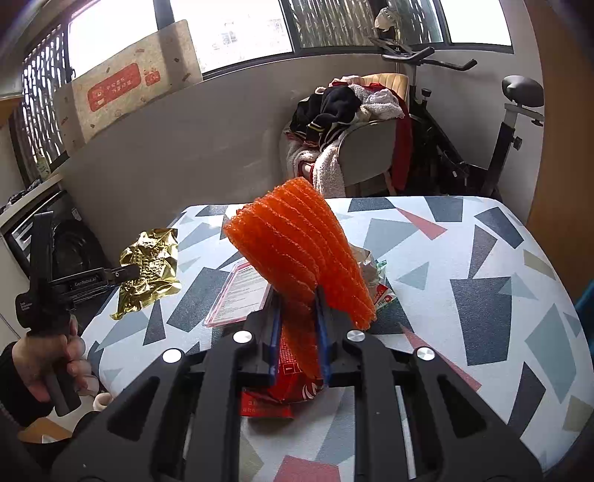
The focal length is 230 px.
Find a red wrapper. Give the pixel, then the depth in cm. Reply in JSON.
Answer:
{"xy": [290, 378], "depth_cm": 20.0}

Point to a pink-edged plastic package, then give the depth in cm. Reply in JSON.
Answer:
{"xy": [241, 293], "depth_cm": 32.8}

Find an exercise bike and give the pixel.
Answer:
(500,152)

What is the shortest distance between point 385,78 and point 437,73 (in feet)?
1.344

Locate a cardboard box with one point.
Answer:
[126,89]

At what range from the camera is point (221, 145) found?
3.683 feet

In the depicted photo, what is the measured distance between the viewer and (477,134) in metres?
0.809

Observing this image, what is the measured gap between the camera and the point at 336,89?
74.9 centimetres

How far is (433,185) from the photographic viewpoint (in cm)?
103.5

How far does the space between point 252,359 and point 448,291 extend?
304mm

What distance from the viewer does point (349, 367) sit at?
2.64 inches

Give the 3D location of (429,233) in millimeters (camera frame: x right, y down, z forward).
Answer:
(244, -7, 373)

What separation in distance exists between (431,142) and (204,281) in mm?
1127

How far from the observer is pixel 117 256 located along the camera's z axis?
1197 mm

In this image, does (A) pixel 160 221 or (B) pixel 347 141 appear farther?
(A) pixel 160 221

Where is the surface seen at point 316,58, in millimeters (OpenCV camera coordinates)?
(109, -1020, 1005)

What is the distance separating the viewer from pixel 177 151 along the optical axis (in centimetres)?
105.6

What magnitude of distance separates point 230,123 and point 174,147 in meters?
0.330

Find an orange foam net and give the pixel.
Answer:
(297, 245)

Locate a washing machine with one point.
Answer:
(67, 241)

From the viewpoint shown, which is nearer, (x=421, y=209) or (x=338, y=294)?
(x=338, y=294)

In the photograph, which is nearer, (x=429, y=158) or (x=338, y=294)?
(x=338, y=294)

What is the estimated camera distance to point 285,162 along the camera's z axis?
116.0 centimetres
